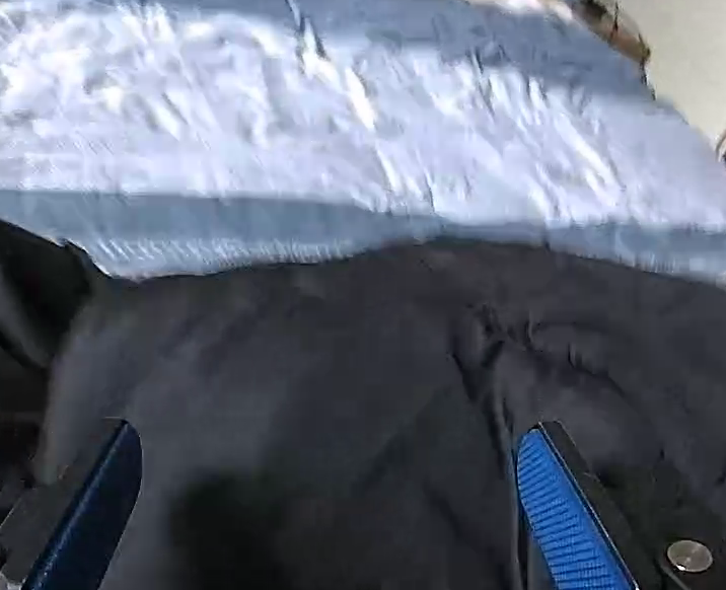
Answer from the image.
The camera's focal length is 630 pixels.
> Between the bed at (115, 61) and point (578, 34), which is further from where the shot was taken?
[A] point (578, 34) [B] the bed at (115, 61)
A
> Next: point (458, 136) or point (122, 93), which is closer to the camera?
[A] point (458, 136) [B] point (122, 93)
B
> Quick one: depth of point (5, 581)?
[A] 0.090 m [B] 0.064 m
B
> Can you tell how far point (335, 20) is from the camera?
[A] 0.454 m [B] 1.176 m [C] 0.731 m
C
